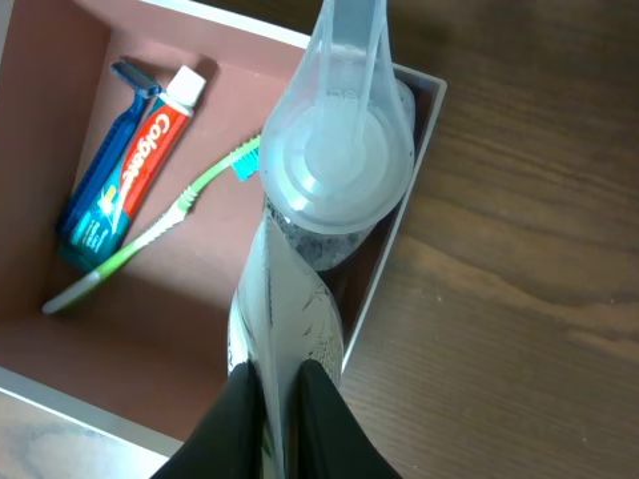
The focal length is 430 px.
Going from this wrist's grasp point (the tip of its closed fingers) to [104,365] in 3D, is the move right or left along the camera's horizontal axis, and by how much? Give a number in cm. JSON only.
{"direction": "left", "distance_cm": 11.4}

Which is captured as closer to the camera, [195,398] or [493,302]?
[195,398]

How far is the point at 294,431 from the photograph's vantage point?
81 millimetres

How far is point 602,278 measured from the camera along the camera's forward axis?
0.868 feet

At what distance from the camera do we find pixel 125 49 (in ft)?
0.830

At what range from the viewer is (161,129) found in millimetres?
241

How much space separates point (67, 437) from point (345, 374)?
20.5 cm

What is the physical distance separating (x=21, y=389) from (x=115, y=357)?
0.200 ft

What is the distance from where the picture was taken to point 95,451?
0.293m

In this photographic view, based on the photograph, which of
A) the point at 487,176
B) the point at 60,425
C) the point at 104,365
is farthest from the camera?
the point at 60,425

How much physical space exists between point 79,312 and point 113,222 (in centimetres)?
6.9

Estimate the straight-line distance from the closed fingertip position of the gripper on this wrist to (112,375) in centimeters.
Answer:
17.8

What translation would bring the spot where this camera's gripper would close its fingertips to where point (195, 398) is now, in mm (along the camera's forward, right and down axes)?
(144, -61, 56)

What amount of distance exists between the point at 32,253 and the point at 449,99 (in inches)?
10.43

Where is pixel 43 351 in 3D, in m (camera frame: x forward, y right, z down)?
(0.225, -0.154, 0.063)

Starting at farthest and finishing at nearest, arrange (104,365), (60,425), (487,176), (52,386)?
(60,425), (487,176), (104,365), (52,386)

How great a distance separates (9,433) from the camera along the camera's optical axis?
294mm

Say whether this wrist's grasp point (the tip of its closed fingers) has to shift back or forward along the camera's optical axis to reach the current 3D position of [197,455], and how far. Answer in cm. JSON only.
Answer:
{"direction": "back", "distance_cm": 3.8}

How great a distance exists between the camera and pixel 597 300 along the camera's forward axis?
0.873 feet

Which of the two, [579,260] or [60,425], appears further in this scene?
[60,425]

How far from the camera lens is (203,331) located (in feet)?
0.902

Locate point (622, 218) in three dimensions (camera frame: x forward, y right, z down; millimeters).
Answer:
(260, 170, -12)

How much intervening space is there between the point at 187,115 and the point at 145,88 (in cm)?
2.7

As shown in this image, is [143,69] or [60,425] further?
[60,425]

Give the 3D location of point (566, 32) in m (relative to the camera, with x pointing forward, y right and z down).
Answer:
(0.248, 0.134, -0.113)

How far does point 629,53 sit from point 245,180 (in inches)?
8.71

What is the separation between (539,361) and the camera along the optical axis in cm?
27.2
